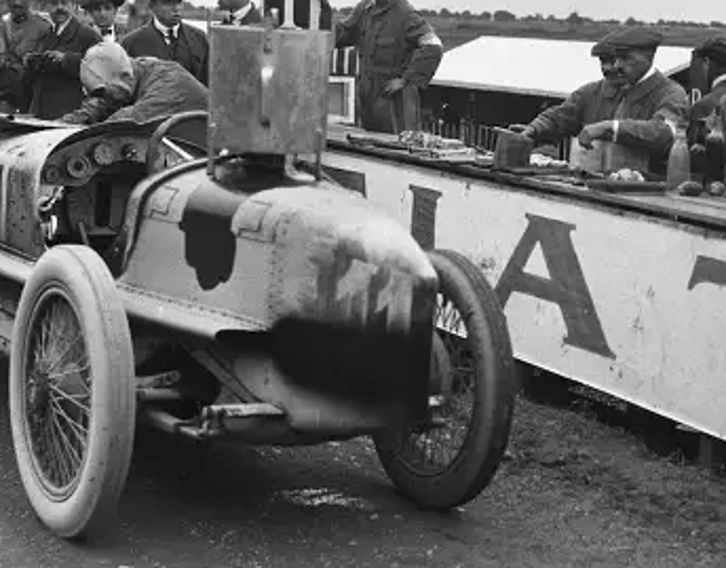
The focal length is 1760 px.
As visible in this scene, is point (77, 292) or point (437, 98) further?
point (437, 98)

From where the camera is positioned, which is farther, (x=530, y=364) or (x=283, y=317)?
(x=530, y=364)

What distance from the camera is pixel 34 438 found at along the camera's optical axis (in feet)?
20.3

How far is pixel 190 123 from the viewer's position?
6950mm

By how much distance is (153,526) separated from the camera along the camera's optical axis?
20.0 feet

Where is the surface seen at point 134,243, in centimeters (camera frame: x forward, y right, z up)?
(654, -85, 15)

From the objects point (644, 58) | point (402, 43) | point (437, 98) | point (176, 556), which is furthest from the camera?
point (437, 98)

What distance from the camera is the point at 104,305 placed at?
5678mm

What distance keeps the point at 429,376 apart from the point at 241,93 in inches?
47.9

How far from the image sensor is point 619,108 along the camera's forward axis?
901 centimetres

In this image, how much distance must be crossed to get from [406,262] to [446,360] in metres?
0.52

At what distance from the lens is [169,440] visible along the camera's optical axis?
732cm

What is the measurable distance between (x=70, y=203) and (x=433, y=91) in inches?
498

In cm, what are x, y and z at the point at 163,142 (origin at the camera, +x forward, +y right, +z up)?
(688, -77, 55)

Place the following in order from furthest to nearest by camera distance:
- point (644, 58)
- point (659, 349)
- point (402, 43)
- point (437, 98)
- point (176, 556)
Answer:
1. point (437, 98)
2. point (402, 43)
3. point (644, 58)
4. point (659, 349)
5. point (176, 556)

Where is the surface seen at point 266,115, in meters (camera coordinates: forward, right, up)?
(6.18, -0.34, 0.59)

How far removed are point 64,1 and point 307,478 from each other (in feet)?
27.3

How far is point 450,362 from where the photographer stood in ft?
20.3

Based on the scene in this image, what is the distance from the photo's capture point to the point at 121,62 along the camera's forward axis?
7.41 m

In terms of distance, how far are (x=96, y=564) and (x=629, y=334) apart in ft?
8.91

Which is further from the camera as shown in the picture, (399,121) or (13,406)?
(399,121)

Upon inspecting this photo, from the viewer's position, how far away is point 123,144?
703cm

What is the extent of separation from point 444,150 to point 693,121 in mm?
1658
